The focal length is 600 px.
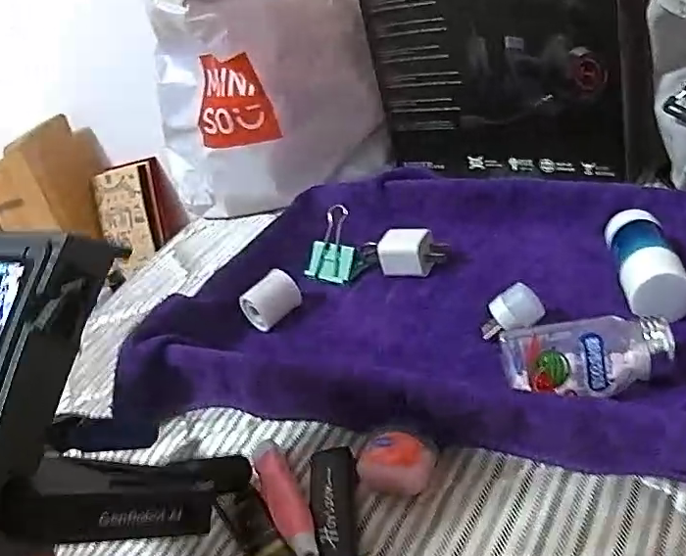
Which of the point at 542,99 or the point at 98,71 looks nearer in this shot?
the point at 542,99

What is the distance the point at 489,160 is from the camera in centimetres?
49.2

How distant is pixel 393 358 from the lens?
13.08 inches

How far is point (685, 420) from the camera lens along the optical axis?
19.5 centimetres

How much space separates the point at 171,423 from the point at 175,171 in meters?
0.336

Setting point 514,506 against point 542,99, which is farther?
point 542,99

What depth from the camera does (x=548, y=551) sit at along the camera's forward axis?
0.207 meters

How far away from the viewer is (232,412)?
0.346 metres

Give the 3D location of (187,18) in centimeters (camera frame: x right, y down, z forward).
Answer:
(-13.0, -20.7, 43.7)

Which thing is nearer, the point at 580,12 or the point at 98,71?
the point at 580,12

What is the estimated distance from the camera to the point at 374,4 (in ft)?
1.520

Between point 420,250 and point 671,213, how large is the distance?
162 millimetres

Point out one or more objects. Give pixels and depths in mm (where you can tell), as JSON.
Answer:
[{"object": "towel", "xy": [445, 360]}, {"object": "white Miniso bag", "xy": [249, 67], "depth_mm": 462}, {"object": "black headset box", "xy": [494, 47], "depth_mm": 432}]

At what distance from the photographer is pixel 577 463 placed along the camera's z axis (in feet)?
0.757

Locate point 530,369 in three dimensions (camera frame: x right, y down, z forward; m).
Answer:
(0.083, 0.040, 0.255)

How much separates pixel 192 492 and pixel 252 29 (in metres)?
0.362

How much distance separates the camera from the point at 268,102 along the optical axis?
0.481 meters

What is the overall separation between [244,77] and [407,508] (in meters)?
0.363
